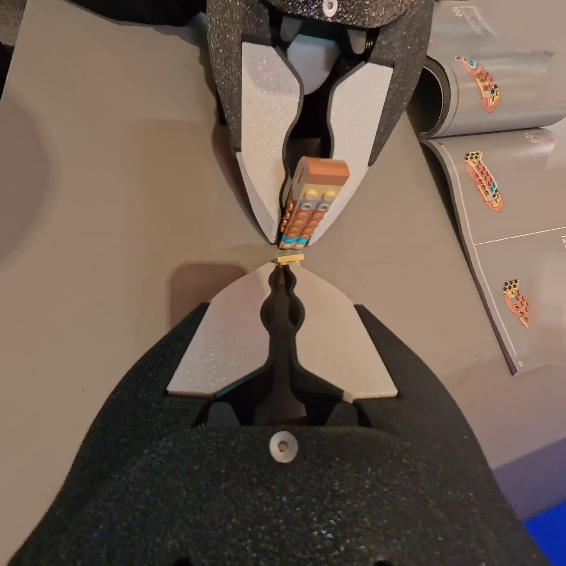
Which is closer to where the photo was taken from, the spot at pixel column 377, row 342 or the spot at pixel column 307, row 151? The spot at pixel column 377, row 342
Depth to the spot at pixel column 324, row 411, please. 0.071 m
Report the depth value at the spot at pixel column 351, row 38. 0.100 m
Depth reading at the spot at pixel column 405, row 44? 0.103 m
